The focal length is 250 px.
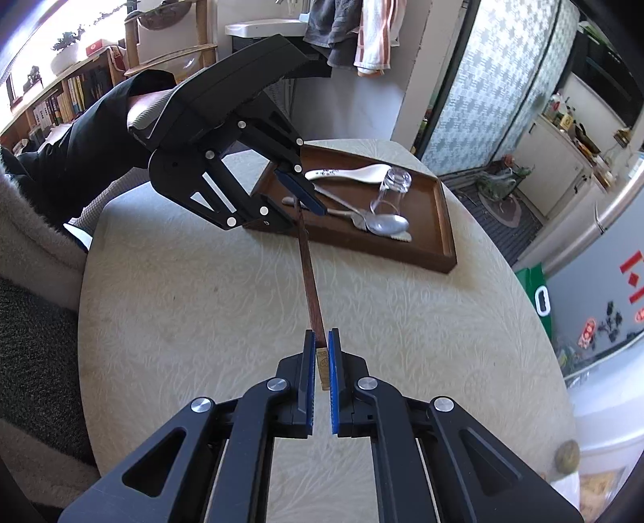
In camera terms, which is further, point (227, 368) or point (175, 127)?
point (227, 368)

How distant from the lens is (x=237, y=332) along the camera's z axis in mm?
243

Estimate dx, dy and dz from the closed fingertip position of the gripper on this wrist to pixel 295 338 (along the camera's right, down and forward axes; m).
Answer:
(-0.028, 0.033, 0.118)

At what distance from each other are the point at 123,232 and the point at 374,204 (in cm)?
38.5

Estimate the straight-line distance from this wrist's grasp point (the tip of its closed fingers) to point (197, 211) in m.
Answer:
0.127

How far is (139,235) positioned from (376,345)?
13.88 inches

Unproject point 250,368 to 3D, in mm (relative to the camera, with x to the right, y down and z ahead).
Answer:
(-71, 97, 226)

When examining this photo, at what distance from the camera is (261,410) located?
0.066 m

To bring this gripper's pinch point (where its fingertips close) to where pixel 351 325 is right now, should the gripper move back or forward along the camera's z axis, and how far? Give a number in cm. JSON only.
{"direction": "forward", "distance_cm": 13.2}

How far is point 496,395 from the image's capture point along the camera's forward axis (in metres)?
0.227

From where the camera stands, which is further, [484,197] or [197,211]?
[484,197]

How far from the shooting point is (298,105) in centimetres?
106.9

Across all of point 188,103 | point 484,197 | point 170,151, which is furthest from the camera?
point 484,197

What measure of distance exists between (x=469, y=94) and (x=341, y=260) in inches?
40.76

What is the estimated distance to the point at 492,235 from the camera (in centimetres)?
120.6

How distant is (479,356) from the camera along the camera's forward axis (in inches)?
9.98

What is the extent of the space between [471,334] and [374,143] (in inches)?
16.02

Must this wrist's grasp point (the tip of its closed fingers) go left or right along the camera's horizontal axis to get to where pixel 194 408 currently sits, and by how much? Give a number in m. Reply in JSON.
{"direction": "left", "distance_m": 0.041}

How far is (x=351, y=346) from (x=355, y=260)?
0.109 m

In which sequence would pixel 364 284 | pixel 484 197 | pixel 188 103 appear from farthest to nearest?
1. pixel 484 197
2. pixel 364 284
3. pixel 188 103

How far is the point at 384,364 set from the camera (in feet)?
0.794

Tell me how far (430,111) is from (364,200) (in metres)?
0.749

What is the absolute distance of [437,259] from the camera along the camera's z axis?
0.291 m

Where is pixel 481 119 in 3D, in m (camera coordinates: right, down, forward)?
(0.833, -0.787, 0.894)

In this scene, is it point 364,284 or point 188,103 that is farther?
point 364,284

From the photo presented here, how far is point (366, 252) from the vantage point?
0.308m

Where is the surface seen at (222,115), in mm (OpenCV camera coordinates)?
(-44, -70, 89)
